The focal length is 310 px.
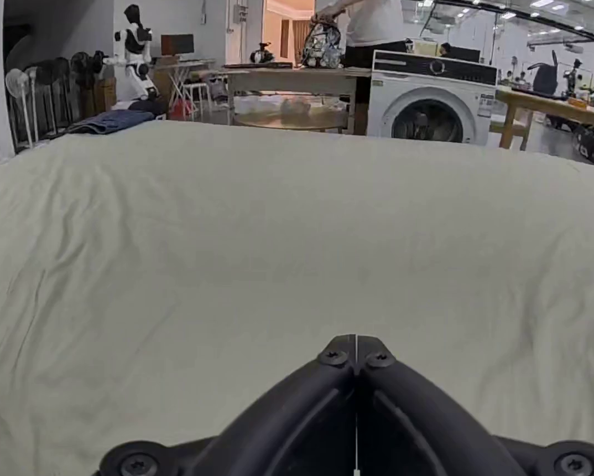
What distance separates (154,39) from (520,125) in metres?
5.715

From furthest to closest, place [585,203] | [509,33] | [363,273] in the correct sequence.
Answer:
[509,33], [585,203], [363,273]

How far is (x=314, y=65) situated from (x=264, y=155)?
1.094 meters

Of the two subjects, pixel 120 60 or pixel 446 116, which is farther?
pixel 120 60

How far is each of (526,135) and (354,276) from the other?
250.2 centimetres

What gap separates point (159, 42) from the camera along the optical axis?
4.647 m

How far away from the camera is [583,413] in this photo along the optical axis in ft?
0.554

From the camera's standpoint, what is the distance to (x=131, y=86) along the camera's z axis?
3491mm

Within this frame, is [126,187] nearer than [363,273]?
No

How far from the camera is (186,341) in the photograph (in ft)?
0.954

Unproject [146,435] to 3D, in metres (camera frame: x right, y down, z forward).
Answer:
(-0.126, 0.158, 0.207)

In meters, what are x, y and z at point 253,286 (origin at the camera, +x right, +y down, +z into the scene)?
(-0.050, 0.055, 0.357)

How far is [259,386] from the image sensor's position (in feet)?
0.828

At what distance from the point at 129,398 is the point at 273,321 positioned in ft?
0.519

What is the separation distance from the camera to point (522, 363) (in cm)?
23.2

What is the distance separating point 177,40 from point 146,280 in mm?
5910

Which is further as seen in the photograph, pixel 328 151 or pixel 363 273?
pixel 328 151

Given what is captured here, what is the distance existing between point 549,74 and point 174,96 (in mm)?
4711

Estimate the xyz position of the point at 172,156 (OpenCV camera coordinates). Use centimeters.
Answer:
(-31.6, -19.2, 73.9)

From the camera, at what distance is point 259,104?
2.069m

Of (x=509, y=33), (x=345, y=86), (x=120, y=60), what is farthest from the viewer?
(x=509, y=33)

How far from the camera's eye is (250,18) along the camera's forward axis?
18.323ft

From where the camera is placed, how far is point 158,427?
0.215m
